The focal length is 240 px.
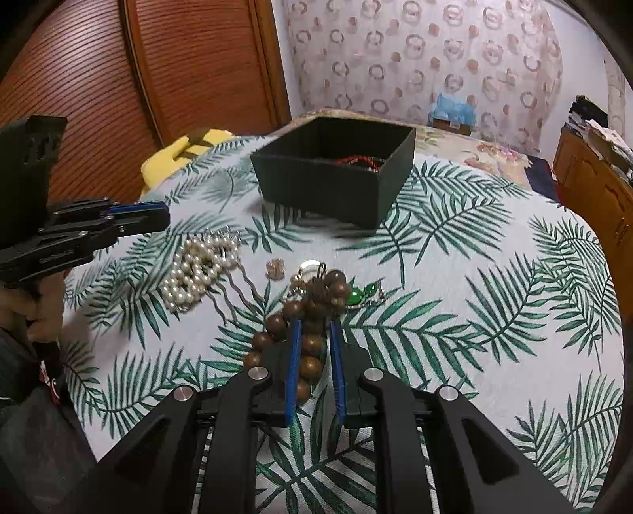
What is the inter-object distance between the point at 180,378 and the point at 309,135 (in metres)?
0.28

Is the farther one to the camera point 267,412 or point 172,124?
point 172,124

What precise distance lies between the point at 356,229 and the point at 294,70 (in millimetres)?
2348

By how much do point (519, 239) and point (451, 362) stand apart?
14.9cm

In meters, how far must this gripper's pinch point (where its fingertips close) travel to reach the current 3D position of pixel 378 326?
0.04

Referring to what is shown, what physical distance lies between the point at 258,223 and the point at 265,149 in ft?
0.25

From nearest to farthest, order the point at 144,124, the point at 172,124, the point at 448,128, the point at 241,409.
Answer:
the point at 241,409 → the point at 144,124 → the point at 172,124 → the point at 448,128

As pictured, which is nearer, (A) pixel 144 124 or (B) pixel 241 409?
(B) pixel 241 409

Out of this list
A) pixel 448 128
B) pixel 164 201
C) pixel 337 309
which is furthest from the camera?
pixel 448 128

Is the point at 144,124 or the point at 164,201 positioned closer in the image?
the point at 164,201

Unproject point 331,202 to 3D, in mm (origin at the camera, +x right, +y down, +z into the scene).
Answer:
(14, -55, 201)

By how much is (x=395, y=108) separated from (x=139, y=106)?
1846 mm

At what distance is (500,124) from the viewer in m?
1.24

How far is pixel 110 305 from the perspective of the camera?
0.18 m

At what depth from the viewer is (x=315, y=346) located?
12.6 centimetres

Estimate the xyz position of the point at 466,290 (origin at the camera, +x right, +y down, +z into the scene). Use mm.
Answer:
(108, 17, 150)

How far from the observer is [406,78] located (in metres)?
1.40

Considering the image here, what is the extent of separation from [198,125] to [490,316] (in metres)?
1.13

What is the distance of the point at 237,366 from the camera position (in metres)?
0.14

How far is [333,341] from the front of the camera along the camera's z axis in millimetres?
101

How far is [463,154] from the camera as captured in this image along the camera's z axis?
2.867 ft

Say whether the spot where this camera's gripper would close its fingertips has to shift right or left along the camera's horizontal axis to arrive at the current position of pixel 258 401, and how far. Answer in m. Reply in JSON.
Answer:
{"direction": "left", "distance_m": 0.020}

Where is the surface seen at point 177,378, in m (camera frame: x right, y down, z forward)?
(-0.094, 0.077, 0.134)

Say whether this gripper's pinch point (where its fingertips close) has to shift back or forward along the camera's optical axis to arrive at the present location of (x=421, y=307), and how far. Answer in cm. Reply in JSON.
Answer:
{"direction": "forward", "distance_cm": 1.9}

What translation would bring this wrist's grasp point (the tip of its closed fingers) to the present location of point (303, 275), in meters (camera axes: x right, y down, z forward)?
(-0.010, -0.030, 0.045)

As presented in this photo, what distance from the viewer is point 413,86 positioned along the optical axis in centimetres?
142.6

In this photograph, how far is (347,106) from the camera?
5.970ft
